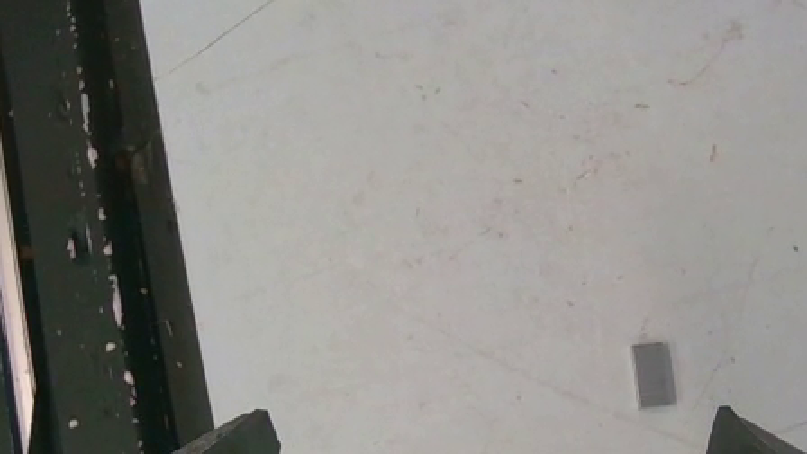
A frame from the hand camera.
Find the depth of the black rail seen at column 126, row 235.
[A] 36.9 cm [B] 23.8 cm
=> A
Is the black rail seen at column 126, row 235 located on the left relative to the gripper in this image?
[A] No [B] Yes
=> B
